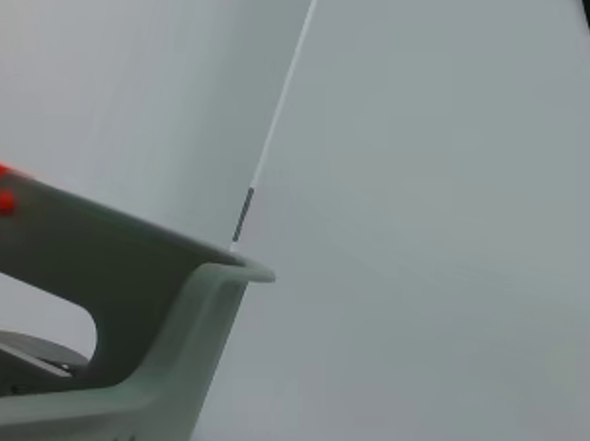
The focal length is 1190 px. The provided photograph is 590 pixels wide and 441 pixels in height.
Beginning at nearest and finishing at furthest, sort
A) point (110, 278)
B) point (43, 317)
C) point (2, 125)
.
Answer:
point (110, 278) → point (2, 125) → point (43, 317)

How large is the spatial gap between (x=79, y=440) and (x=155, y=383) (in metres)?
0.03

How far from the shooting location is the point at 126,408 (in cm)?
30.0

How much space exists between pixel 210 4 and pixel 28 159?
0.615ft

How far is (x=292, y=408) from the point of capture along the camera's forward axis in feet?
2.91

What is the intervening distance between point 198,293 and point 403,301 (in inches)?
21.93

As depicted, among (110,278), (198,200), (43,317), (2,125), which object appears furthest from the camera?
(198,200)

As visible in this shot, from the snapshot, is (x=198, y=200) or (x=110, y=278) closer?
(x=110, y=278)

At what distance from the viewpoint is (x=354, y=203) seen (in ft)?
2.91

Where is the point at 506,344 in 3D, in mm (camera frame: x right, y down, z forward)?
(151, 89, 844)

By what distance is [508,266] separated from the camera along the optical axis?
84.9cm

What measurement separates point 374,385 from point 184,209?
0.19 metres

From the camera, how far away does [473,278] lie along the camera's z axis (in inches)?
33.67

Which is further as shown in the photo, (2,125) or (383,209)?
(383,209)

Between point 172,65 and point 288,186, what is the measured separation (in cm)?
17.0

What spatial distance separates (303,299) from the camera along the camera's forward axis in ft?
2.93

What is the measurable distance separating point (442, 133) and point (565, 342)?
175 millimetres

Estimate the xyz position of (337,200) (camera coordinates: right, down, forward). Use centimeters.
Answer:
(3.1, -1.5, 89.1)

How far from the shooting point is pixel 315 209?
0.90 meters

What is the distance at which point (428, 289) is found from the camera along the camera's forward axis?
864 millimetres

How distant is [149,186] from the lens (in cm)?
78.5

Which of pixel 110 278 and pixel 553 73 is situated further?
pixel 553 73

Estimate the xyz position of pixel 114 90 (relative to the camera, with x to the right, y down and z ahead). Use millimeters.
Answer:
(-108, -78, 719)
